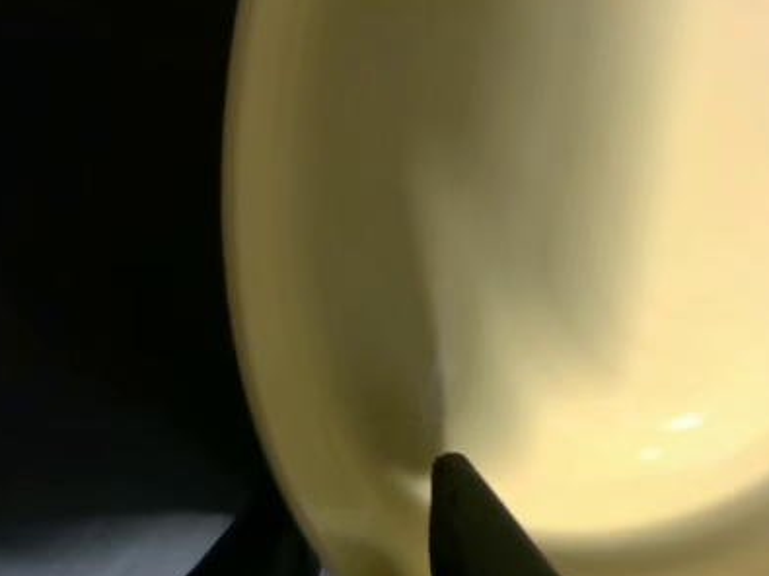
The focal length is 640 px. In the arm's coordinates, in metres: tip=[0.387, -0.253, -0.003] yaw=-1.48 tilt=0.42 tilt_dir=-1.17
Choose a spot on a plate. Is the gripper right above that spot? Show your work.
Plate: at (604, 129)
Spot straight below the gripper: (356, 485)
Gap right in the image ~ 0.045 m
Gap up in the image ~ 0.051 m
Image right, in the arm's axes = (cos(yaw), sin(yaw)) = (cos(-1.48), sin(-1.48)) = (0.091, -0.996)
Image up, in the arm's axes = (-sin(yaw), cos(yaw)) = (0.996, 0.091)
Move = gap right * image right + gap up * image up = 0.045 * (0.091, -0.996) + 0.051 * (0.996, 0.091) = (0.055, -0.040) m
Goal = tip + move = (0.387, -0.253) + (0.055, -0.040) = (0.442, -0.293) m
Distance to move = sqrt(0.055**2 + (-0.040)**2) = 0.068 m
Lined up (within 0.02 m)? 0.068 >= 0.02, so no
